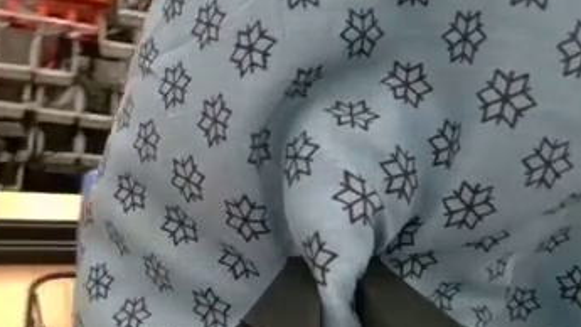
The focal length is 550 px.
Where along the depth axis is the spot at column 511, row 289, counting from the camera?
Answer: 12.3cm
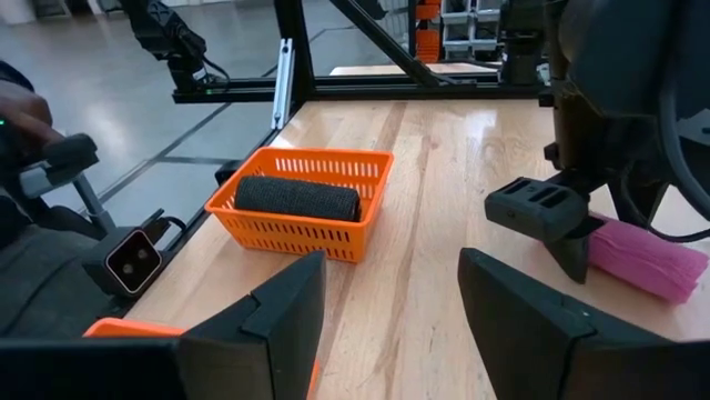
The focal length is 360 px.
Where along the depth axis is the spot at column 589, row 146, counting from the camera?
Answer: 24.4cm
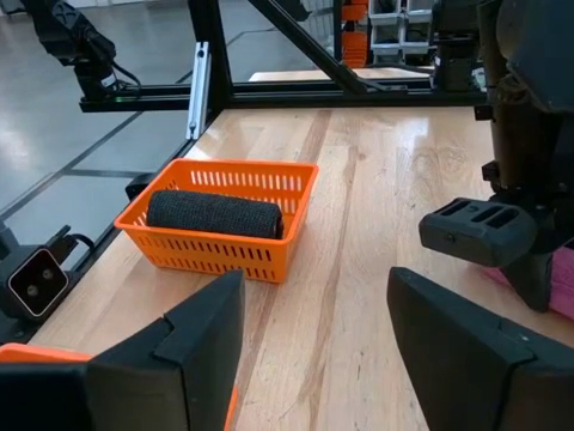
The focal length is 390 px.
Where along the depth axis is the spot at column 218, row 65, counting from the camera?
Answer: 59.6cm
